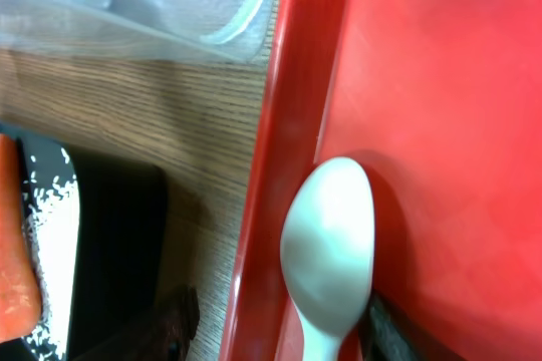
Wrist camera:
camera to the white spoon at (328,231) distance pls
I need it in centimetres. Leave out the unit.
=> 9.4
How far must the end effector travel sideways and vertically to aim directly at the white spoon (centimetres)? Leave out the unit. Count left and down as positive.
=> [-1.6, -1.9]
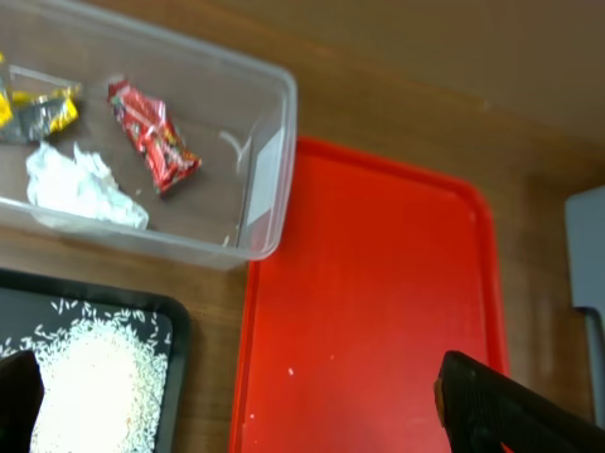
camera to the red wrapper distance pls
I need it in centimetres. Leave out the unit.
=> 39.2
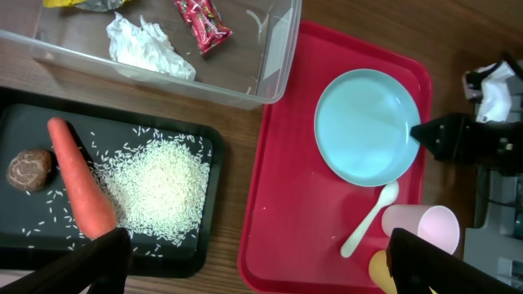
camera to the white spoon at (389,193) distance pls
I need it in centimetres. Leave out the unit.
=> 43.4
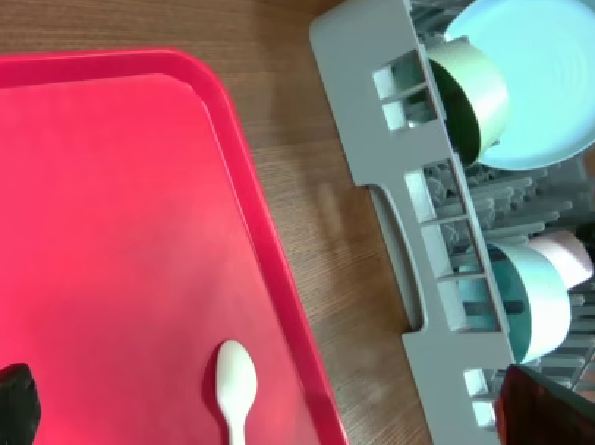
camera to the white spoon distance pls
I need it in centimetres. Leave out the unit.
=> 32.4
